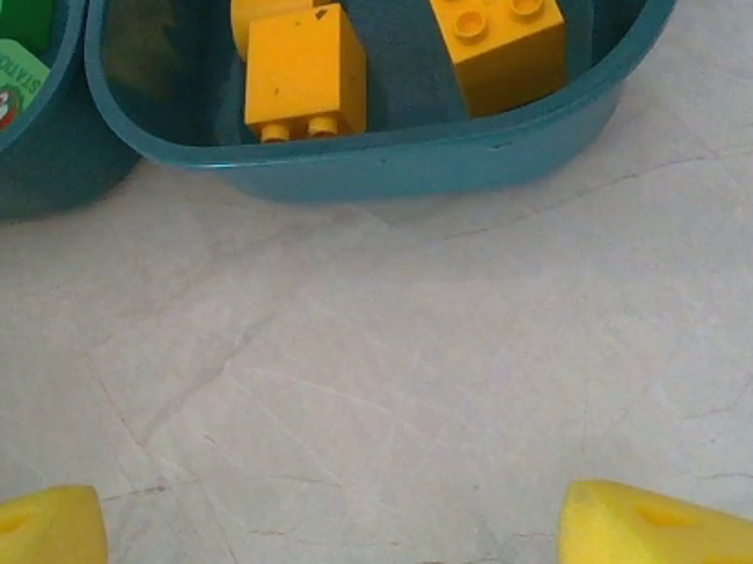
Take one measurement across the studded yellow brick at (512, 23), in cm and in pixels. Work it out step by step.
Real size ≈ 3.2 cm
Edge pixels: (445, 47), (558, 7)
Size in the image = √((558 − 445)² + (47 − 7)²) = 120 px
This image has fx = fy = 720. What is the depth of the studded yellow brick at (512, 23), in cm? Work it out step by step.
Distance from the camera = focal length × real size / size in the image = 720 × 3.2 / 120 = 19.2 cm
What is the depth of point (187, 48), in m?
0.260
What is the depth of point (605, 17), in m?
0.227
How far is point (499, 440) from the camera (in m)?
0.208
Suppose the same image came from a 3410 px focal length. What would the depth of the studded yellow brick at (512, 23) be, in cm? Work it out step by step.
Distance from the camera = focal length × real size / size in the image = 3410 × 3.2 / 120 = 90.9 cm
